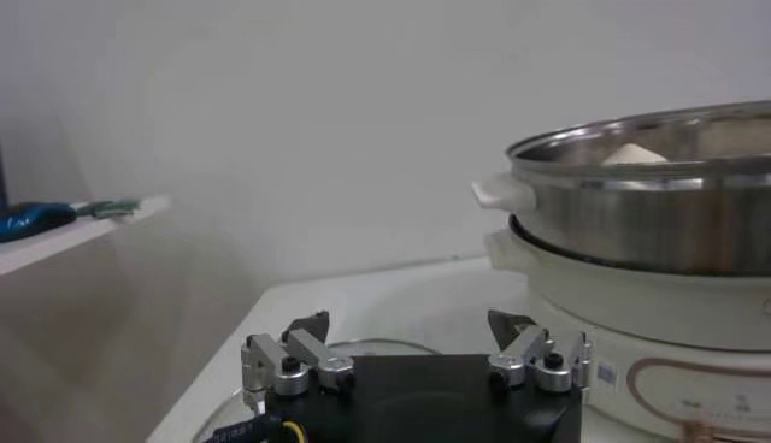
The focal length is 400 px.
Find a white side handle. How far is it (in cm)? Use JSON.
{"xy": [504, 193], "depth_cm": 33.4}
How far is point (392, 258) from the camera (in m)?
0.726
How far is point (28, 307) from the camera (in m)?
0.816
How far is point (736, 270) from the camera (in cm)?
23.1
